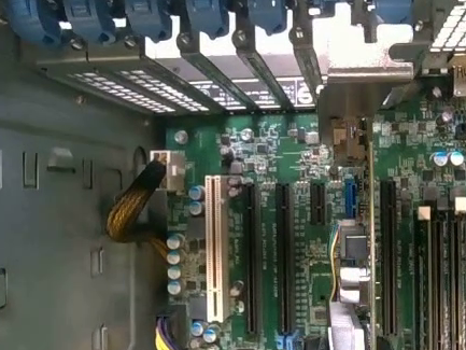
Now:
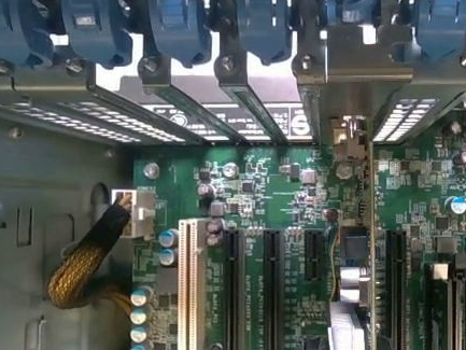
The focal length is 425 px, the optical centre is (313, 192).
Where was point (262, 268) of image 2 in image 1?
[275, 217]
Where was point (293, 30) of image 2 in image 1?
[288, 9]
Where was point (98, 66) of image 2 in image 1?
[148, 40]
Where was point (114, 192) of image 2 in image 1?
[152, 152]
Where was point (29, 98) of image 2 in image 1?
[96, 68]
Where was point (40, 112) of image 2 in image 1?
[100, 81]
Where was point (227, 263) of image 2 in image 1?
[246, 212]
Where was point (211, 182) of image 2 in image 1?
[231, 145]
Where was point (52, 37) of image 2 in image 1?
[115, 20]
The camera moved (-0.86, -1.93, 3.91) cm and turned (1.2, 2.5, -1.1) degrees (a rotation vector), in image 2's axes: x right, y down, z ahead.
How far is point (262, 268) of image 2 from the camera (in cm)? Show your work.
In image 1: (275, 217)
Lens distortion: small
With the camera's turn undone = (275, 217) rotated by (-1.2, -2.5, 1.1) degrees = (256, 225)
Disparity in y = 225 − 268 = -43 px
Pixels from centre = 225 − 192 = 33 px
Depth = (focal length × move down − pixels from centre × move ahead) ÷ disparity = (425 × (-1.93) − 33 × 3.91) ÷ (-43) = (-820.25 − 129.03) ÷ (-43) = -949.28 ÷ (-43) = 22.1 cm
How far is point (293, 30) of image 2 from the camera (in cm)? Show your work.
In image 1: (288, 9)
Lens distortion: small
With the camera's turn undone = (288, 9) rotated by (-1.2, -2.5, 1.1) degrees = (273, 18)
Disparity in x = 273 − 293 = -20 px
Pixels from centre = 273 − 313 = -40 px
Depth = (focal length × move right − pixels from centre × move ahead) ÷ disparity = (425 × (-0.86) − (-40) × 3.91) ÷ (-20) = (-365.5 − (-156.4)) ÷ (-20) = -209.1 ÷ (-20) = 10.5 cm
